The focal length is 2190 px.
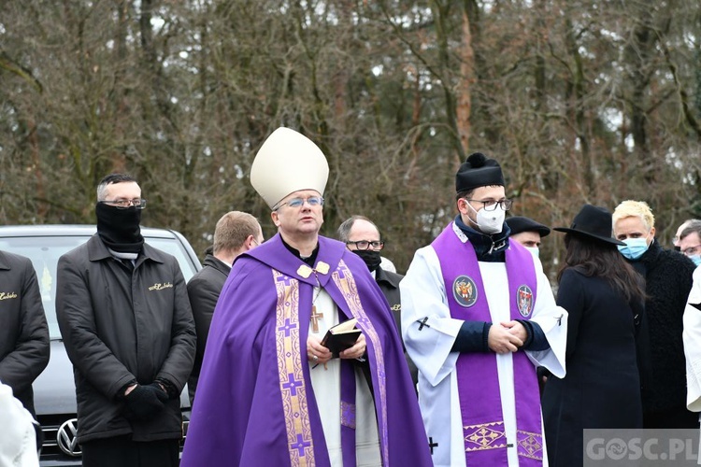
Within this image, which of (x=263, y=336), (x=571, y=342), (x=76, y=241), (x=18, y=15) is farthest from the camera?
(x=18, y=15)

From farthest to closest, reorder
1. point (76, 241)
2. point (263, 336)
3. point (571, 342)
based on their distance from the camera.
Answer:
1. point (76, 241)
2. point (571, 342)
3. point (263, 336)

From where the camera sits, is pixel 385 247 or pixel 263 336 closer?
pixel 263 336

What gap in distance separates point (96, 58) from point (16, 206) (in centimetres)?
275

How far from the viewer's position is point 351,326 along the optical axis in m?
10.0

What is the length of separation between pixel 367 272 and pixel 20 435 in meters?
5.17

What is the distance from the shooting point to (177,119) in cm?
3634

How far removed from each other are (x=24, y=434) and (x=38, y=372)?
5980 mm

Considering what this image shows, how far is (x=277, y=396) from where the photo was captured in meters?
9.99

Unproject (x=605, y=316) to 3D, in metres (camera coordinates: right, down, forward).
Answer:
(1.52, 0.49, 13.05)

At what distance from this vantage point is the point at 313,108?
3475 centimetres

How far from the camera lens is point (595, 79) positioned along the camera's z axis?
39.1 m

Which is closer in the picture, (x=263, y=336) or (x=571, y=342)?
(x=263, y=336)

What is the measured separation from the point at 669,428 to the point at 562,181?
23.6 m

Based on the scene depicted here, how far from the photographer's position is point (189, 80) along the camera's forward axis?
35906mm

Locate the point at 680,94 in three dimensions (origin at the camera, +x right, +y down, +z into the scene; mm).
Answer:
(5637, -2368, 37312)

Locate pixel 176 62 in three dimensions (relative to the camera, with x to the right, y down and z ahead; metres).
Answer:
(-2.93, -2.88, 36.78)

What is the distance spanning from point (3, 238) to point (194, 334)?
135 inches

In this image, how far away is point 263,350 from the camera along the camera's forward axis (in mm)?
10141

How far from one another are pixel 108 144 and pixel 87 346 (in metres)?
22.5

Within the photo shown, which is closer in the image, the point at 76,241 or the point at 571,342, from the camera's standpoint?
the point at 571,342

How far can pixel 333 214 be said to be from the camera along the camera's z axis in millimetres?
35406

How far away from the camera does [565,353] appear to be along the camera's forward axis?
12.9 metres
